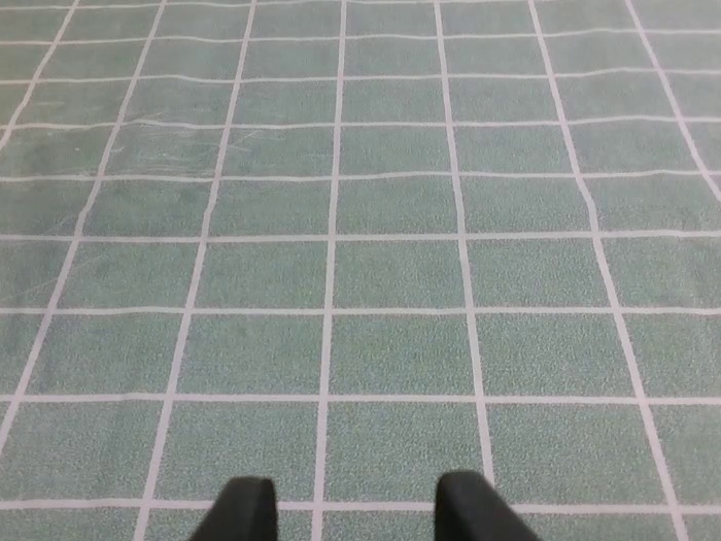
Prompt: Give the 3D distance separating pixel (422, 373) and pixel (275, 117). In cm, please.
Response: Somewhere around 16.9 cm.

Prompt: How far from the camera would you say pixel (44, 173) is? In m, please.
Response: The camera is 0.390 m from pixel (44, 173).

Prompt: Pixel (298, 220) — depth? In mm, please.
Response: 361 mm from the camera.

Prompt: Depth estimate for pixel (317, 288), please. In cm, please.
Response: Roughly 33.1 cm from the viewpoint.

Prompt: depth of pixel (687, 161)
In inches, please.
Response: That's 15.2 in.

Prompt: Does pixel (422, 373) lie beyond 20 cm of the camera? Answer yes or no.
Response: yes

